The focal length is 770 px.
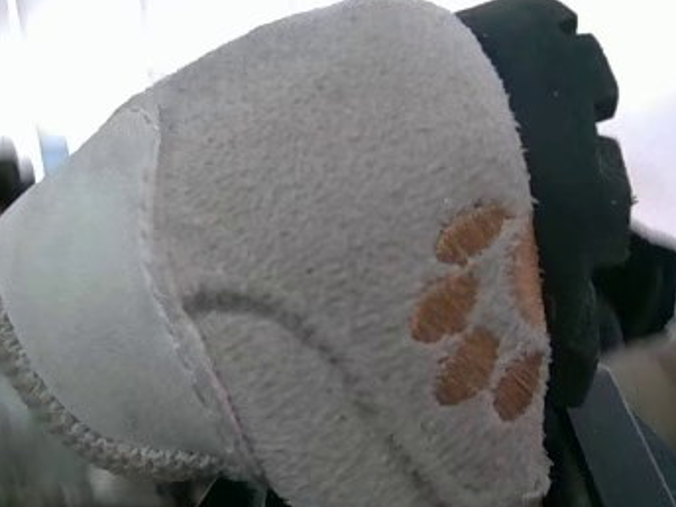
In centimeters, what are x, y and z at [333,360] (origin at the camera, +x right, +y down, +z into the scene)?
(0.0, 0.9, 6.1)

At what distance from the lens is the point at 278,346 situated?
61 millimetres

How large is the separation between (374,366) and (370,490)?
10 mm

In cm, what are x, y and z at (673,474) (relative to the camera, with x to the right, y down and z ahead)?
(2.9, 1.9, 6.3)

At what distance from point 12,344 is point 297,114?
0.116ft

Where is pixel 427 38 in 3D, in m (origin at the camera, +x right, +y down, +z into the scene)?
(0.008, -0.019, 0.070)

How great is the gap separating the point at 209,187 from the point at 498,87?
0.088 ft

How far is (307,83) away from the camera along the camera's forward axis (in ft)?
0.22

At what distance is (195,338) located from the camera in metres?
0.06

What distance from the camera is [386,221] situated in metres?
0.06

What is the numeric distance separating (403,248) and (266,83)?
1.9cm

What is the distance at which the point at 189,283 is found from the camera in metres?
0.06

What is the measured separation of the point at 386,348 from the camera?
0.06 meters

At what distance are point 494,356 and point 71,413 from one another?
39 millimetres

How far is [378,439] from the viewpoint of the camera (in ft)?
0.20

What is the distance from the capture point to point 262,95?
68mm

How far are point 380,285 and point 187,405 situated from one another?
1.9 centimetres

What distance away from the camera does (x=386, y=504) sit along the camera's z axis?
60mm
